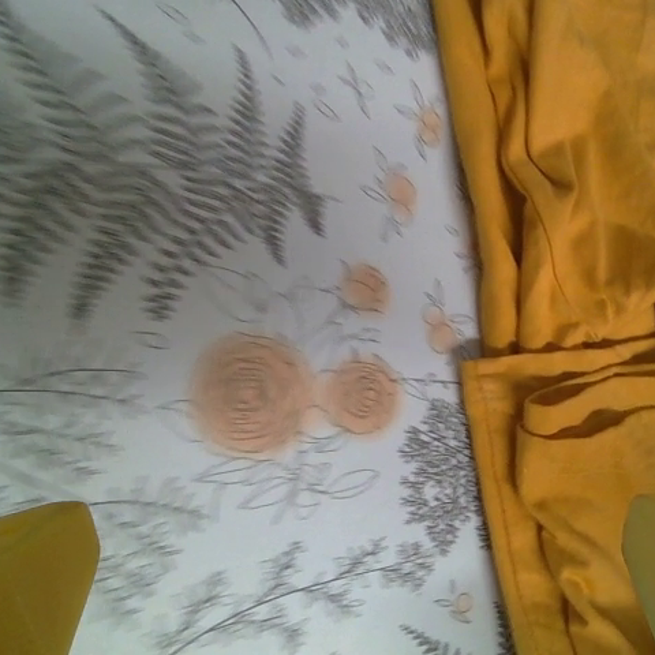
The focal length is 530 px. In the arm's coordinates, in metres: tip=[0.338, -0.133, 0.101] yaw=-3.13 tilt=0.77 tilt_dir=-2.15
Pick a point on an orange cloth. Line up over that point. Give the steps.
Orange cloth: pixel (610, 244)
Where the gripper would land: (231, 476)
Gap right in the picture ≈ 0.155 m
Gap up in the picture ≈ 0.089 m
Picture right, in the arm's axes = (cos(yaw), sin(yaw)) = (cos(-3.13), sin(-3.13)) = (-1.000, -0.012)
Picture up, in the arm's axes = (-sin(yaw), cos(yaw)) = (0.012, -1.000)
Move = gap right · picture right + gap up · picture up = 0.155 · (-1.000, -0.012) + 0.089 · (0.012, -1.000) = (-0.154, -0.091) m
New position = tip + move = (0.338, -0.133) + (-0.154, -0.091) = (0.184, -0.224) m
Length of the move = √((-0.154)² + (-0.091)²) = 0.179 m
Already lined up (within 0.02 m)? 0.179 ≥ 0.02, so no
